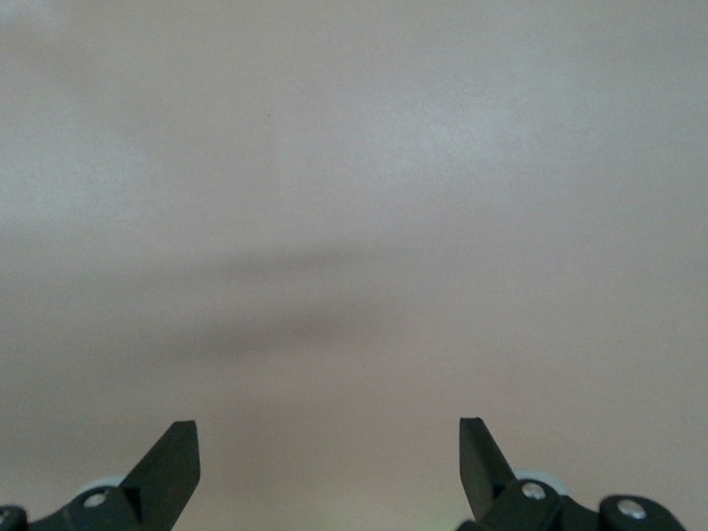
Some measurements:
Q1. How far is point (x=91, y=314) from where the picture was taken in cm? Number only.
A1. 65.2

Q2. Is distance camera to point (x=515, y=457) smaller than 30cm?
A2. no

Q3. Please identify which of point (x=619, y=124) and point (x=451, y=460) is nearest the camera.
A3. point (x=619, y=124)

